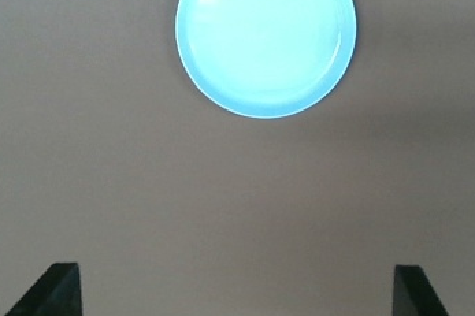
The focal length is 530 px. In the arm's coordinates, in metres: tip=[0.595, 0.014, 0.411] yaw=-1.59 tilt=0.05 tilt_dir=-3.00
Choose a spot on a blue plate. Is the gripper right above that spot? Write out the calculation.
Blue plate: pixel (267, 21)
Spot straight below the gripper: (257, 99)
Error right in the image: about 0.012 m
Error up in the image: about 0.083 m
Image right, in the arm's axes = (cos(yaw), sin(yaw)) = (cos(-1.59), sin(-1.59)) = (-0.019, -1.000)
Image up, in the arm's axes = (-sin(yaw), cos(yaw)) = (1.000, -0.019)
Move = error right * image right + error up * image up = 0.012 * (-0.019, -1.000) + 0.083 * (1.000, -0.019) = (0.083, -0.014) m
New position = tip + move = (0.595, 0.014) + (0.083, -0.014) = (0.678, 0.000) m
Length of the move = sqrt(0.083^2 + (-0.014)^2) = 0.084 m
Lined up (within 0.02 m)? 0.084 >= 0.02, so no
